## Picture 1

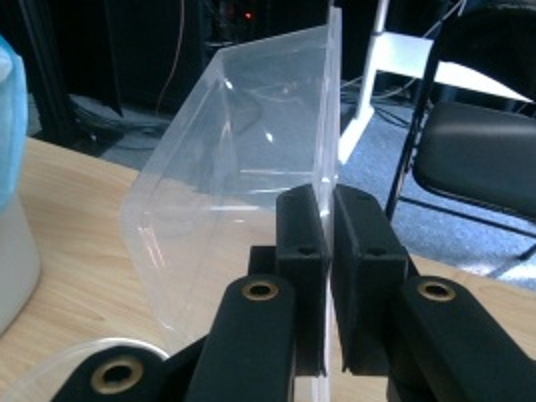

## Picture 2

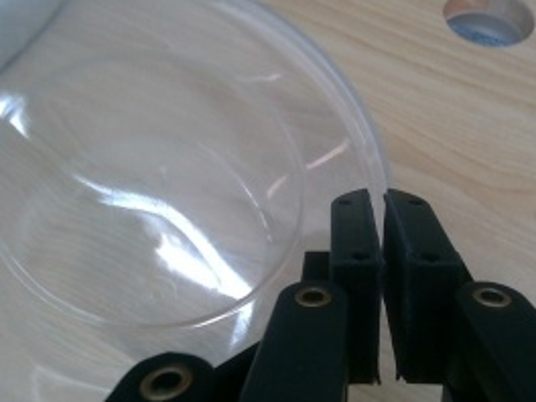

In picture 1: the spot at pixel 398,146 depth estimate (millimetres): 1753
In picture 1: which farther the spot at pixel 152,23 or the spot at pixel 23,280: spot at pixel 152,23
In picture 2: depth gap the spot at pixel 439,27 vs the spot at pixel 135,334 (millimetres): 61
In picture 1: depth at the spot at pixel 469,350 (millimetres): 56
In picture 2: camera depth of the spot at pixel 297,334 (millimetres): 64
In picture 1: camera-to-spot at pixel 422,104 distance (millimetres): 866
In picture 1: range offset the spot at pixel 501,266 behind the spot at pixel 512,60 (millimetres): 561
